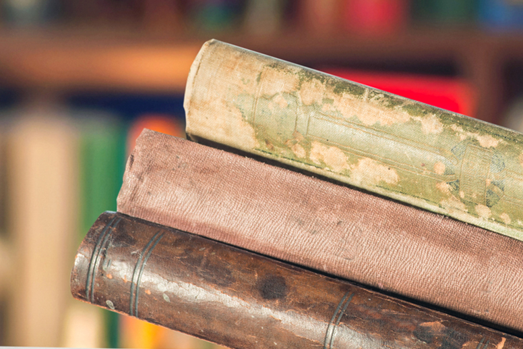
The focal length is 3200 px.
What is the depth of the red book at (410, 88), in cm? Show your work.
Endpoints: (324, 70), (475, 111)
Actual span ≈ 9.3 cm
Span in pixels = √((475 - 324)² + (111 - 70)²) = 156 px
Depth = focal length × actual span / span in pixels = 3200 × 9.3 / 156 = 190.8 cm
